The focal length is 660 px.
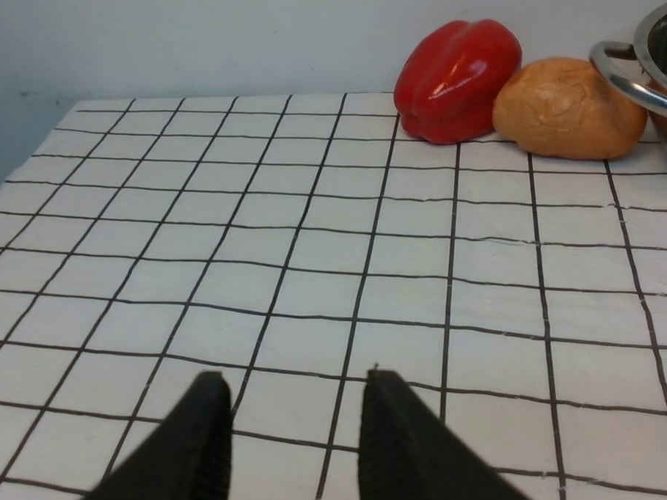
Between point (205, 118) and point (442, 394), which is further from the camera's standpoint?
point (205, 118)

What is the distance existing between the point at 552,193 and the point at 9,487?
1.099ft

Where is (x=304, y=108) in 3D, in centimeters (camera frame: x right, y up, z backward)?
(-2.3, 11.3, -52.6)

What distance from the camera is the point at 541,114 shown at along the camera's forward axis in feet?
1.374

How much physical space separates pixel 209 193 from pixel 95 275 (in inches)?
3.87

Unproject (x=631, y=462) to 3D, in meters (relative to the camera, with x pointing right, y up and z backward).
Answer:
(0.116, -0.083, -0.270)

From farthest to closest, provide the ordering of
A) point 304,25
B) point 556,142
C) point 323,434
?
1. point 304,25
2. point 556,142
3. point 323,434

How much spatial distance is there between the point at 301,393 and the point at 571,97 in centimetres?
24.7

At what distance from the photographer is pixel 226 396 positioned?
0.103 m

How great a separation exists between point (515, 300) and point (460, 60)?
6.93 inches

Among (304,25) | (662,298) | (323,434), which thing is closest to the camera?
(323,434)

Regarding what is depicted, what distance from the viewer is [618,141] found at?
42.0 cm

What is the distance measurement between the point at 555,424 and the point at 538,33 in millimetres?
322

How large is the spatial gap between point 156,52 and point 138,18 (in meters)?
0.029

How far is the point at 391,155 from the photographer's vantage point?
46.2cm

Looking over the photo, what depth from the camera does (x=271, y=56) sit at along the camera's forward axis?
1.731 feet

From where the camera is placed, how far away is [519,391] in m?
0.299

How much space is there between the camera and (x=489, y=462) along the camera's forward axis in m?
0.272

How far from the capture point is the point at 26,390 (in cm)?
31.1

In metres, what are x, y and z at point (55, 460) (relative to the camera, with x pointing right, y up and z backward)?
(-0.120, -0.092, -0.279)

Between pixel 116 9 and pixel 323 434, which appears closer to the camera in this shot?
pixel 323 434

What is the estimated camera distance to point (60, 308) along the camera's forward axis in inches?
14.04

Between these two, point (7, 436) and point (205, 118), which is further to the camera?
point (205, 118)
